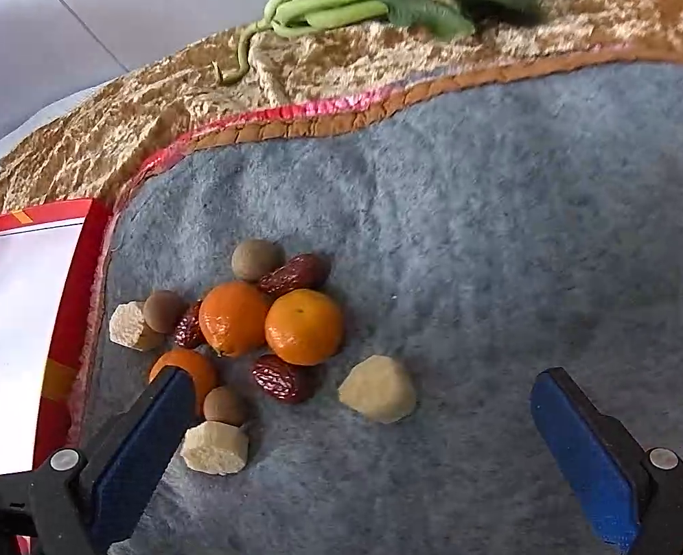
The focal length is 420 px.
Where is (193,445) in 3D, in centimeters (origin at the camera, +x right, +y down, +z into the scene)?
(-6.9, 7.9, 17.7)

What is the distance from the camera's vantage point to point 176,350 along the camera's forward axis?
0.669ft

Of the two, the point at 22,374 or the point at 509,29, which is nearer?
the point at 509,29

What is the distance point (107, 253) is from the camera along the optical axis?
254 mm

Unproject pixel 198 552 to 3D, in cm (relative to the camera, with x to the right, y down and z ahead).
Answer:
(-7.3, 14.0, 17.2)

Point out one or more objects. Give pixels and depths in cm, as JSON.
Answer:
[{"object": "red-rimmed white tray", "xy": [21, 300], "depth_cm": 29.5}, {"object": "grey mat", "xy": [488, 259], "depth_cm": 16.7}]

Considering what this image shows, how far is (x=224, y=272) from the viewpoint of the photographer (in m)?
0.223

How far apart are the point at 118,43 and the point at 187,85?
128mm

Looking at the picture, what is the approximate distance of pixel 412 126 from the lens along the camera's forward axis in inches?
7.51

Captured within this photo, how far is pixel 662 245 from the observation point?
0.449 ft

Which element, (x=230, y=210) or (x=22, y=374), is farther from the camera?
(x=22, y=374)

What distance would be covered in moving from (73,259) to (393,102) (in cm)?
22.3

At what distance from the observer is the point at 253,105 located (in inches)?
10.50

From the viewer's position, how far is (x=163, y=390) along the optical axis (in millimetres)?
94

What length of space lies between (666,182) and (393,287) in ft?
0.436

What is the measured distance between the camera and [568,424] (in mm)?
83

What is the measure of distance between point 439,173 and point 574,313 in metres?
0.083

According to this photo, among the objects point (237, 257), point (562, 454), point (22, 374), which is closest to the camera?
point (562, 454)
